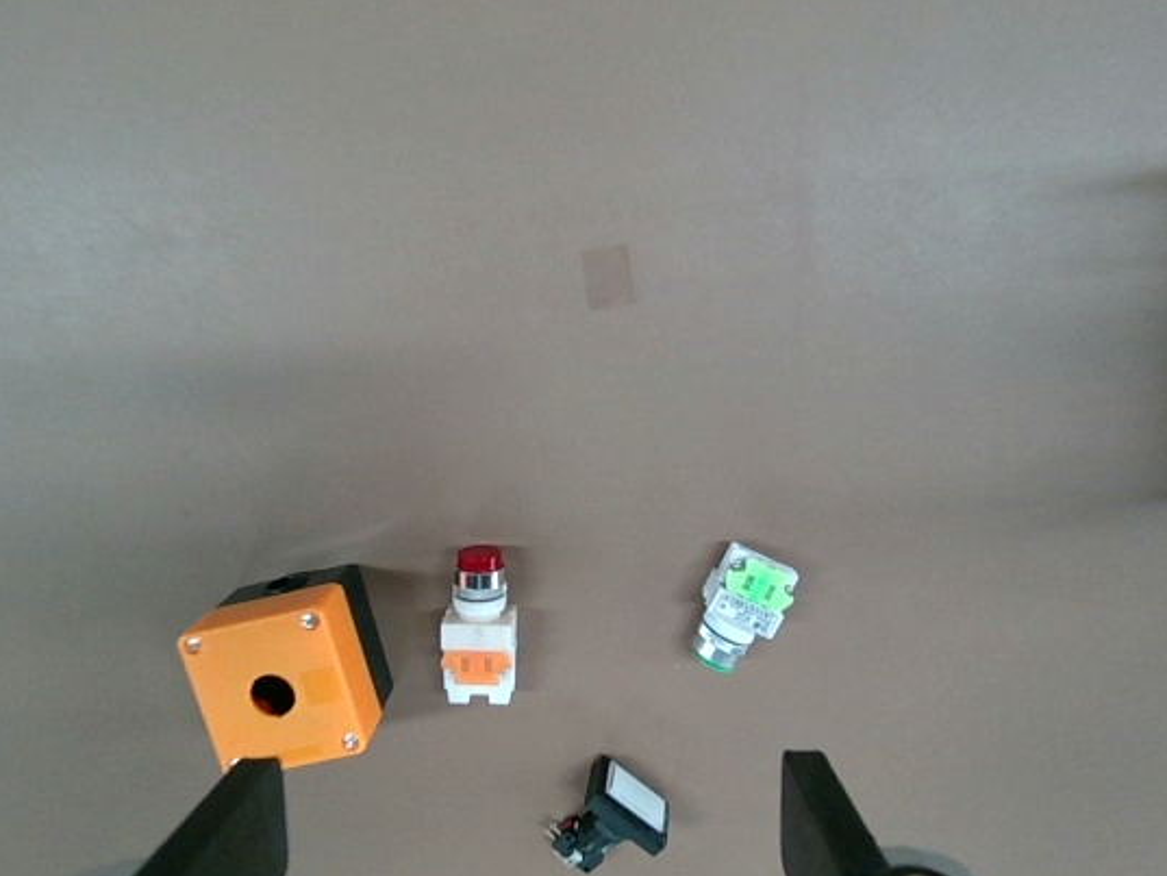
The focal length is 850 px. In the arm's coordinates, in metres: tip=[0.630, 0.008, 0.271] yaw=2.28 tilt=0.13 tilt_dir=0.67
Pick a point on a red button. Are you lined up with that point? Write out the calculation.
Red button: at (481, 627)
Going straight down, the gripper lands at: (573, 459)
Error right in the picture ≈ -0.048 m
Error up in the picture ≈ -0.080 m
Picture right, in the arm's axes = (cos(yaw), sin(yaw)) = (cos(2.28), sin(2.28)) = (-0.651, 0.759)
Picture up, in the arm's axes = (-sin(yaw), cos(yaw)) = (-0.759, -0.651)
Move = error right × picture right + error up × picture up = -0.048 × (-0.651, 0.759) + (-0.080) × (-0.759, -0.651) = (0.092, 0.016) m
New position = tip + move = (0.630, 0.008) + (0.092, 0.016) = (0.722, 0.024) m
Length of the move = √(0.092² + 0.016²) = 0.093 m
Lined up (within 0.02 m)? 0.093 ≥ 0.02, so no
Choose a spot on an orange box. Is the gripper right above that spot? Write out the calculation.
Orange box: at (298, 674)
Going straight down, the gripper lands at: (573, 459)
Error right in the picture ≈ -0.129 m
Error up in the picture ≈ -0.087 m
Picture right, in the arm's axes = (cos(yaw), sin(yaw)) = (cos(2.28), sin(2.28)) = (-0.651, 0.759)
Picture up, in the arm's axes = (-sin(yaw), cos(yaw)) = (-0.759, -0.651)
Move = error right × picture right + error up × picture up = -0.129 × (-0.651, 0.759) + (-0.087) × (-0.759, -0.651) = (0.150, -0.041) m
New position = tip + move = (0.630, 0.008) + (0.150, -0.041) = (0.780, -0.033) m
Length of the move = √(0.150² + (-0.041)²) = 0.156 m
Lined up (within 0.02 m)? 0.156 ≥ 0.02, so no
